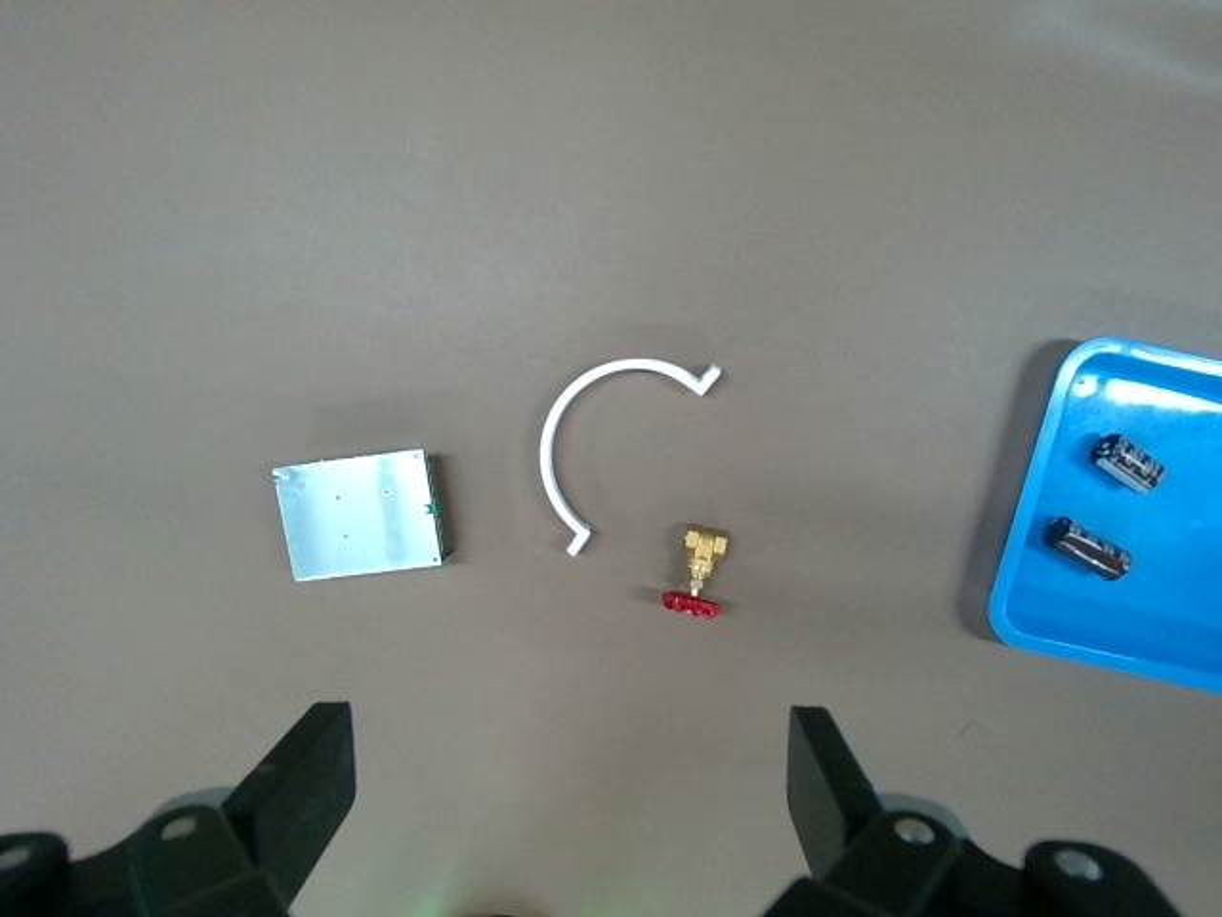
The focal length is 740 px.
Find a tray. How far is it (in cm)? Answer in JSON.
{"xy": [1152, 621], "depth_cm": 63.9}
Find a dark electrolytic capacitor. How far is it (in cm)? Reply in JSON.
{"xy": [1066, 535], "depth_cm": 60.5}
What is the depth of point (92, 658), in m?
0.680
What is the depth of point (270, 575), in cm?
66.3
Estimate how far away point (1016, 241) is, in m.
0.601
